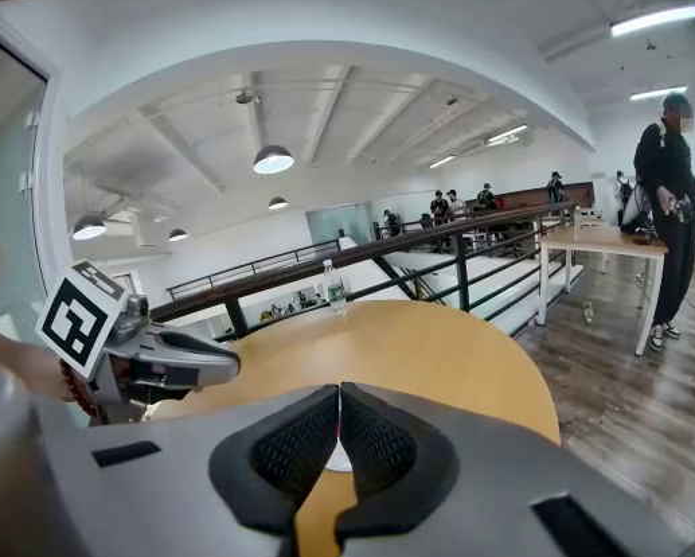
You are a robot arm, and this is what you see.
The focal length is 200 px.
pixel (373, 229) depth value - 6.53 m
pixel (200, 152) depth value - 3.08 m
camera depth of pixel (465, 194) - 5.33 m
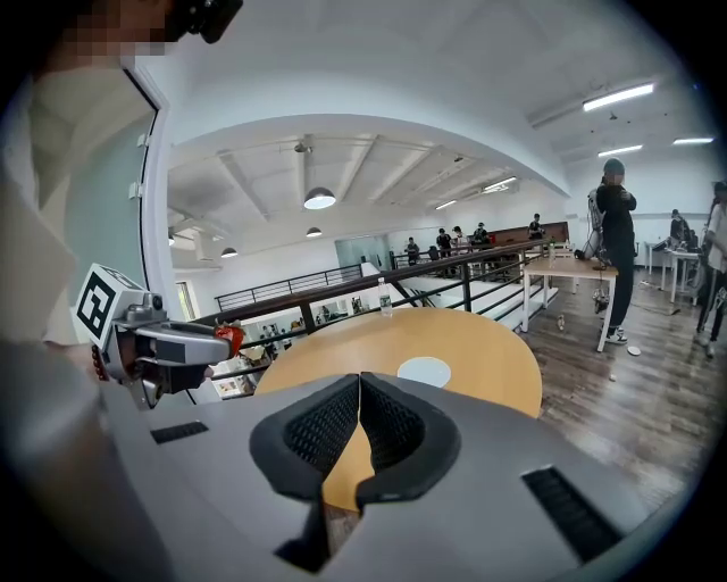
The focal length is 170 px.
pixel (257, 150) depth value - 2.22 m
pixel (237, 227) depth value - 4.83 m
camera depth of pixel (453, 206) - 5.82 m
